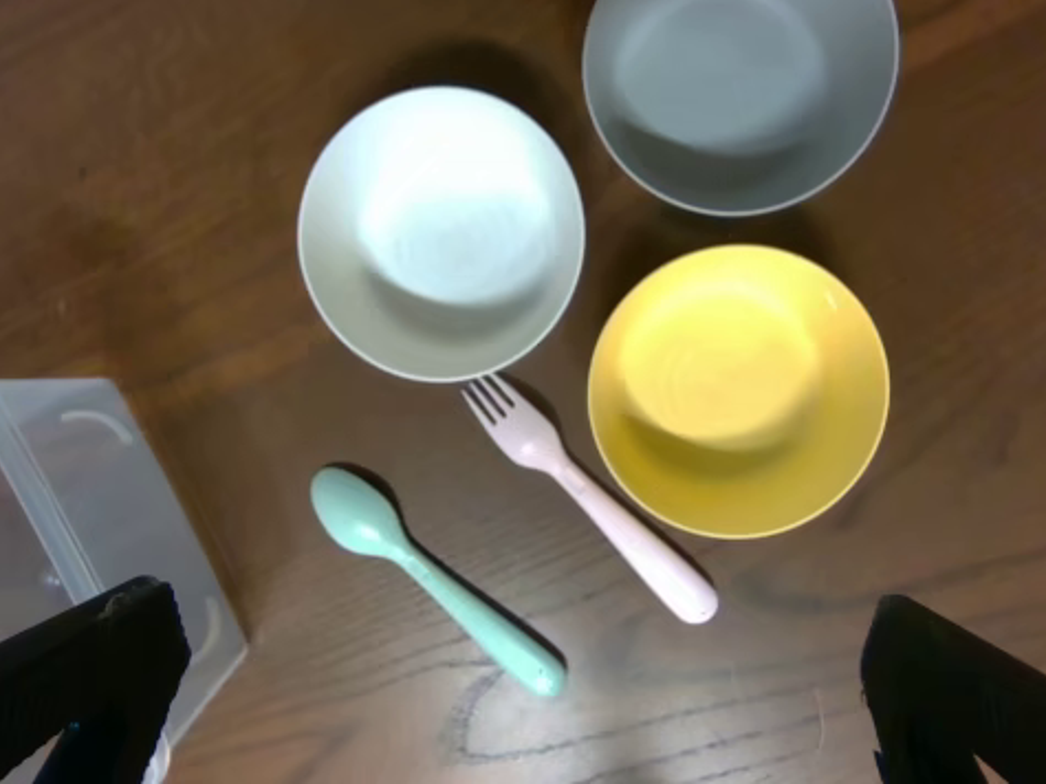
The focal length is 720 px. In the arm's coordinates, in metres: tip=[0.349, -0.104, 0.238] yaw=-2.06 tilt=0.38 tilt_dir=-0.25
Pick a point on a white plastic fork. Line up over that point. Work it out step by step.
White plastic fork: at (516, 428)
Where the gripper would land: (564, 425)
Error right in the picture ≈ -0.022 m
Error up in the picture ≈ -0.001 m
Picture right, in the arm's axes = (cos(yaw), sin(yaw)) = (cos(-2.06), sin(-2.06)) = (-0.470, -0.883)
Picture up, in the arm's axes = (-sin(yaw), cos(yaw)) = (0.883, -0.470)
Move = error right × picture right + error up × picture up = -0.022 × (-0.470, -0.883) + (-0.001) × (0.883, -0.470) = (0.009, 0.020) m
Target = tip + move = (0.349, -0.104) + (0.009, 0.020) = (0.358, -0.084) m
Length of the move = √(0.009² + 0.020²) = 0.022 m
Lined up before moving (within 0.02 m)? 0.022 ≥ 0.02, so no
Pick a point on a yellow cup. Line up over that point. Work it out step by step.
Yellow cup: at (736, 377)
Where the gripper would land: (564, 425)
Error right in the picture ≈ 0.079 m
Error up in the picture ≈ 0.023 m
Picture right, in the arm's axes = (cos(yaw), sin(yaw)) = (cos(-2.06), sin(-2.06)) = (-0.470, -0.883)
Picture up, in the arm's axes = (-sin(yaw), cos(yaw)) = (0.883, -0.470)
Move = error right × picture right + error up × picture up = 0.079 × (-0.470, -0.883) + 0.023 × (0.883, -0.470) = (-0.017, -0.081) m
Target = tip + move = (0.349, -0.104) + (-0.017, -0.081) = (0.332, -0.185) m
Length of the move = √((-0.017)² + (-0.081)²) = 0.083 m
Lined up before moving (within 0.02 m)? 0.083 ≥ 0.02, so no
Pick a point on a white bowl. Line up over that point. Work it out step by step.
White bowl: at (443, 203)
Where the gripper would land: (564, 425)
Error right in the picture ≈ -0.057 m
Error up in the picture ≈ 0.103 m
Picture right, in the arm's axes = (cos(yaw), sin(yaw)) = (cos(-2.06), sin(-2.06)) = (-0.470, -0.883)
Picture up, in the arm's axes = (-sin(yaw), cos(yaw)) = (0.883, -0.470)
Move = error right × picture right + error up × picture up = -0.057 × (-0.470, -0.883) + 0.103 × (0.883, -0.470) = (0.118, 0.002) m
Target = tip + move = (0.349, -0.104) + (0.118, 0.002) = (0.467, -0.102) m
Length of the move = √(0.118² + 0.002²) = 0.118 m
Lined up before moving (within 0.02 m)? 0.118 ≥ 0.02, so no
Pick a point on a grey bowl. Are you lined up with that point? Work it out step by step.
Grey bowl: at (736, 78)
Where the gripper would land: (564, 425)
Error right in the picture ≈ 0.076 m
Error up in the picture ≈ 0.157 m
Picture right, in the arm's axes = (cos(yaw), sin(yaw)) = (cos(-2.06), sin(-2.06)) = (-0.470, -0.883)
Picture up, in the arm's axes = (-sin(yaw), cos(yaw)) = (0.883, -0.470)
Move = error right × picture right + error up × picture up = 0.076 × (-0.470, -0.883) + 0.157 × (0.883, -0.470) = (0.103, -0.141) m
Target = tip + move = (0.349, -0.104) + (0.103, -0.141) = (0.452, -0.245) m
Length of the move = √(0.103² + (-0.141)²) = 0.175 m
Lined up (within 0.02 m)? 0.175 ≥ 0.02, so no
